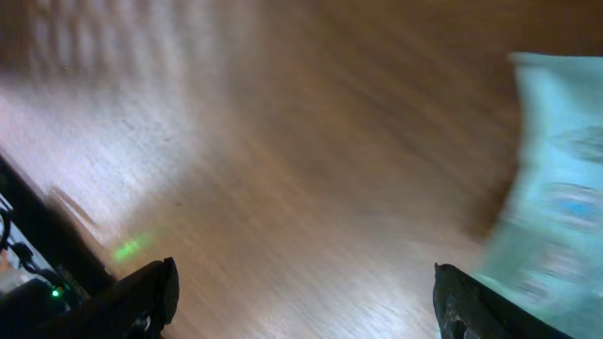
If you measured from the camera, would the spot at (88,225) or the spot at (411,92) be closer?
1: the spot at (88,225)
2: the spot at (411,92)
2
how much further back is the spot at (25,245) compared to the spot at (340,57)
1: 27.1 centimeters
2: 16.5 centimeters
2
The spot at (549,169) further away than the spot at (161,101)?
1: Yes
2: No
2
